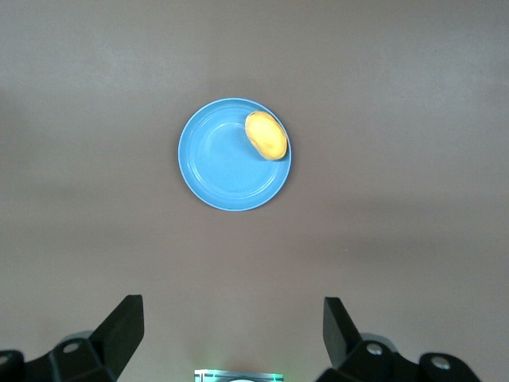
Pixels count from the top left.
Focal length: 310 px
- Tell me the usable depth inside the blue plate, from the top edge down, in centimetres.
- 1.7 centimetres
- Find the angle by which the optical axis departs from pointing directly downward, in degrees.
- 12°
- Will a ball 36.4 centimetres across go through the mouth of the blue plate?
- no
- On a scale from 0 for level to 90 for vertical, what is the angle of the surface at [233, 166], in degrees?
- 2°
